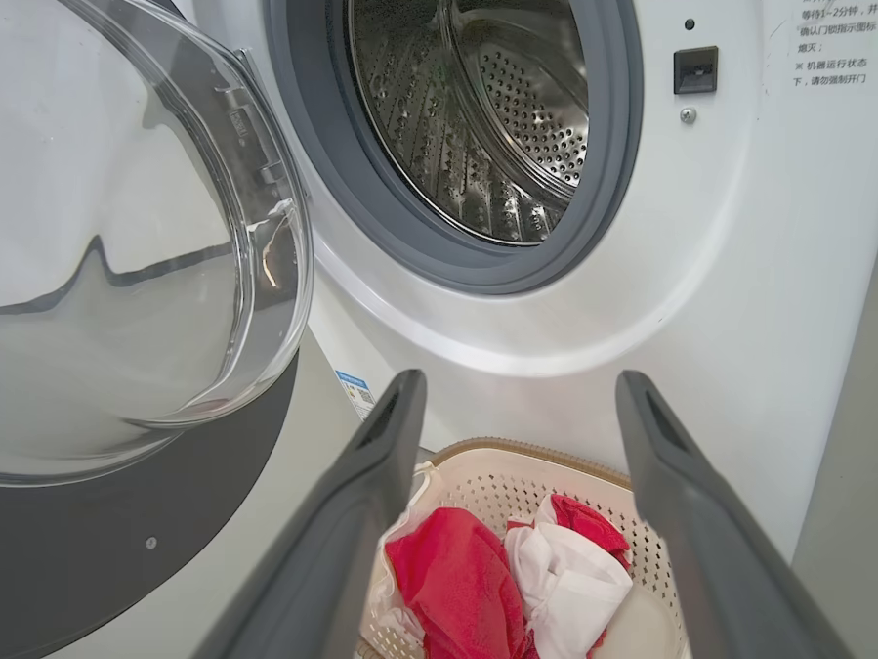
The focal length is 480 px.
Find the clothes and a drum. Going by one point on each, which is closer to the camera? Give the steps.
Clothes: at (468, 561), depth ≈ 42.0 cm
Drum: at (468, 103), depth ≈ 71.3 cm
Comparison: 42.0 < 71.3
Answer: clothes
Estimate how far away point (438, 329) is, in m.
0.54
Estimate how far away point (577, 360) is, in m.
0.43
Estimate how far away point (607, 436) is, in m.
0.45
